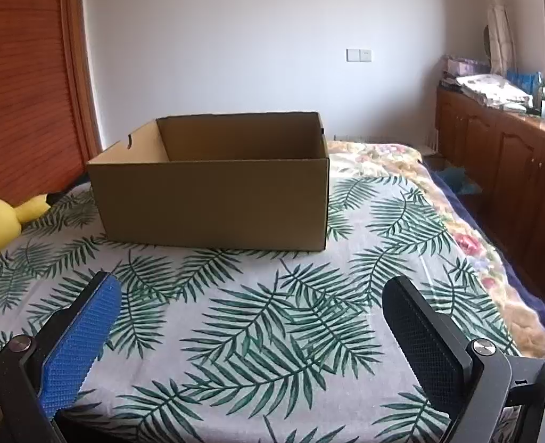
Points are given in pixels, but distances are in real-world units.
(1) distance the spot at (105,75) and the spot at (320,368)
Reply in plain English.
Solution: Straight-line distance, the spot at (105,75) to the spot at (320,368): 2475 millimetres.
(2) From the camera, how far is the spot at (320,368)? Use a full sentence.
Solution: From where the picture was taken, the spot at (320,368) is about 260 millimetres away.
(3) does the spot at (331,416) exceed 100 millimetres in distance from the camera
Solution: Yes
